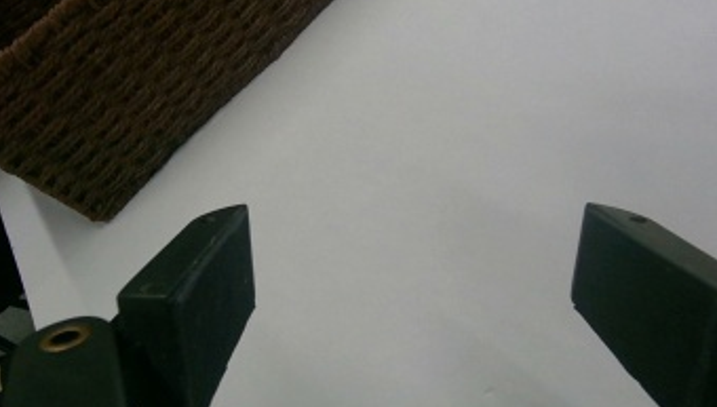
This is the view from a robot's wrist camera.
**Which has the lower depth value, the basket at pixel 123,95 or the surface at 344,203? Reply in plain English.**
It's the surface at 344,203.

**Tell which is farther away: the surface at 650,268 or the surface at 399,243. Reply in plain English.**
The surface at 399,243 is more distant.

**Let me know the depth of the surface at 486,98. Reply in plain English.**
About 253 mm from the camera.

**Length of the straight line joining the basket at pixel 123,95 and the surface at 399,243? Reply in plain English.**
That's roughly 226 mm.

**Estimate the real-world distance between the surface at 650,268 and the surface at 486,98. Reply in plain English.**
The distance is about 190 mm.

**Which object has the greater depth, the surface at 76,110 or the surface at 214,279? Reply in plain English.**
The surface at 76,110, by depth.

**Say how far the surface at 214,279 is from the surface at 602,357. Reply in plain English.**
Roughly 146 mm.

